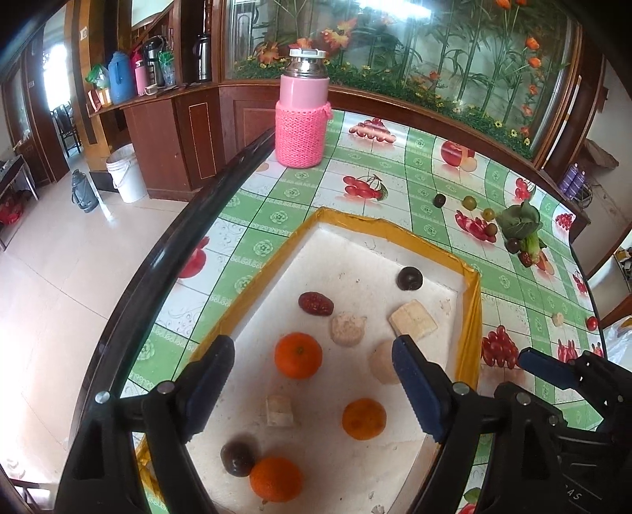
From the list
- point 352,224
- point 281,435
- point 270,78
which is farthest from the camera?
point 270,78

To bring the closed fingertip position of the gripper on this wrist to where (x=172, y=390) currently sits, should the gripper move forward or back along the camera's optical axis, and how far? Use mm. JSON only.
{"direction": "back", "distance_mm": 63}

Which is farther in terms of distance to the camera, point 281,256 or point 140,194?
point 140,194

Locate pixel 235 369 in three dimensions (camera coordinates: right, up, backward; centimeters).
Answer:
(-6.0, -7.6, -17.4)

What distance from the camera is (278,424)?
0.459ft

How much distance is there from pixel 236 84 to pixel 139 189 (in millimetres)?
1017

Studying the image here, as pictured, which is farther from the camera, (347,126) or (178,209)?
(178,209)

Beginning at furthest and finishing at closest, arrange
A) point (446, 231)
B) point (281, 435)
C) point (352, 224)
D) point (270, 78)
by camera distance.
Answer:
point (270, 78) > point (446, 231) > point (352, 224) > point (281, 435)

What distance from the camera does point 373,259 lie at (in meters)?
0.25

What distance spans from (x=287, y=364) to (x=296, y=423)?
4.8cm

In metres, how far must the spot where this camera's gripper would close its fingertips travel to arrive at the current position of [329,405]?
0.08

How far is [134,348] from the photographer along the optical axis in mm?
166

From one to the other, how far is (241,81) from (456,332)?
1307 millimetres

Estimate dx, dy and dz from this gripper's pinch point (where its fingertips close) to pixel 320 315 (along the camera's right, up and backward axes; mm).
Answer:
(8, -2, -76)

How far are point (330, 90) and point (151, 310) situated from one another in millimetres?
1105

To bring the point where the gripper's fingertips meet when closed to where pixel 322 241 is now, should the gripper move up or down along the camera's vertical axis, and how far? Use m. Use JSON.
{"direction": "up", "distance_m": 0.068}

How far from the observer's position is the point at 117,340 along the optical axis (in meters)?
0.16

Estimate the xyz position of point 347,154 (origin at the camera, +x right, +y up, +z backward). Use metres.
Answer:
(0.065, 0.215, -0.400)

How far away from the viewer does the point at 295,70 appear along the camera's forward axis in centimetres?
23.2

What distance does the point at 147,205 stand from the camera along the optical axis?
4.435 feet

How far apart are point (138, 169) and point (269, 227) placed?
1.60 m

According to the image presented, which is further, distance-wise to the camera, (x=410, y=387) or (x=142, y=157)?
(x=142, y=157)

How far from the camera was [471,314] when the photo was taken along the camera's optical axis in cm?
18.8

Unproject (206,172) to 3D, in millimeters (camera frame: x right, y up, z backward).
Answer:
(-638, 606, -1280)

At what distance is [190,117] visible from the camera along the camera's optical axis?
0.96m

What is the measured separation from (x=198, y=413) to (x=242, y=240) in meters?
0.21

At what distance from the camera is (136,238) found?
3.873 ft
